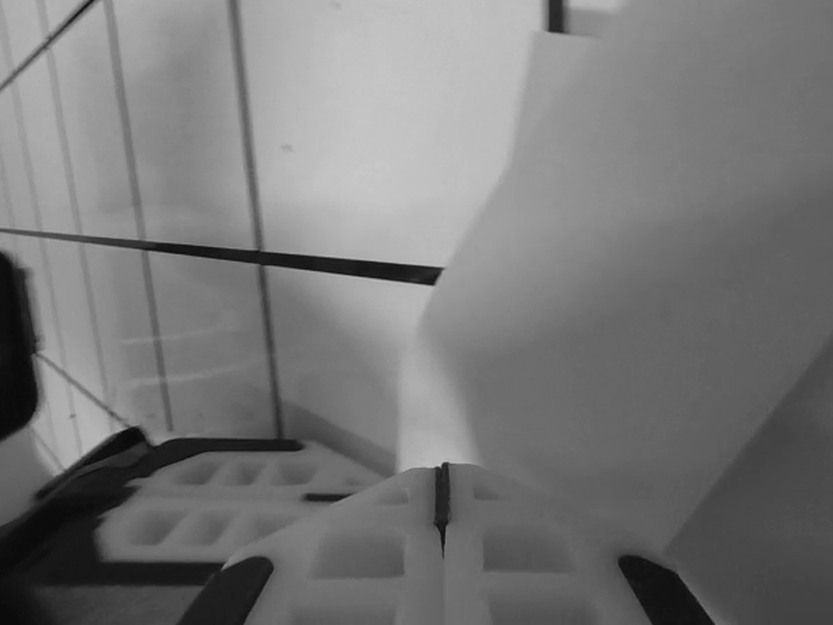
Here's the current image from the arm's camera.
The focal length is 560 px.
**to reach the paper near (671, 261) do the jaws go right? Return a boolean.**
true

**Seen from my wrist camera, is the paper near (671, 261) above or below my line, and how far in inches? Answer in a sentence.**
Offset is 1.7 in up.

